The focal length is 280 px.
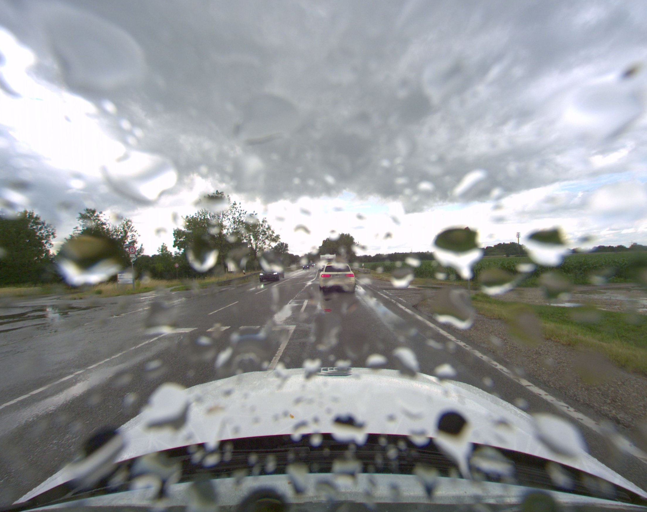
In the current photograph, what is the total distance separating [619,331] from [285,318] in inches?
333

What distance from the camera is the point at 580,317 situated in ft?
28.8

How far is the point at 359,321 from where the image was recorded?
23.5 feet

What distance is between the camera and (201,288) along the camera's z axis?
21809mm

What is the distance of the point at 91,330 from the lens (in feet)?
25.2

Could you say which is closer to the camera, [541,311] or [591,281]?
[541,311]

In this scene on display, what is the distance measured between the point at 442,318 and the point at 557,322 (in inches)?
114

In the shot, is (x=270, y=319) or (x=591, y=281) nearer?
(x=270, y=319)

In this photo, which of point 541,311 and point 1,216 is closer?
point 541,311

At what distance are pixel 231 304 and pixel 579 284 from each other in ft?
75.4

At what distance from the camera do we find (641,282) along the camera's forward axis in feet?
63.2

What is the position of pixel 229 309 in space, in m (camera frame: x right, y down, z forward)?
(-3.22, 1.79, 9.66)

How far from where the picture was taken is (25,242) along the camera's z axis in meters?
41.9

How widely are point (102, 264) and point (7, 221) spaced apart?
25.1 m

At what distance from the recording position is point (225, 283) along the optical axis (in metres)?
24.8

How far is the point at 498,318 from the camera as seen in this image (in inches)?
299

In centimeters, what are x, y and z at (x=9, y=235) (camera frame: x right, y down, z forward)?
(-4446, -283, 4048)

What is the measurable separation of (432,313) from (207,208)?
124 ft

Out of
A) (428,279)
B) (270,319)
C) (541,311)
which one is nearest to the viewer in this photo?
(270,319)

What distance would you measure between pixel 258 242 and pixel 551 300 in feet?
163

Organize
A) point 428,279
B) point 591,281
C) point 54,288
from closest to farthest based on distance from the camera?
point 591,281
point 428,279
point 54,288

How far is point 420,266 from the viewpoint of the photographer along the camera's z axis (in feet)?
105

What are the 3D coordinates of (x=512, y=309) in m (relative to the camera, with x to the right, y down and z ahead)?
(6.46, 1.80, 9.70)
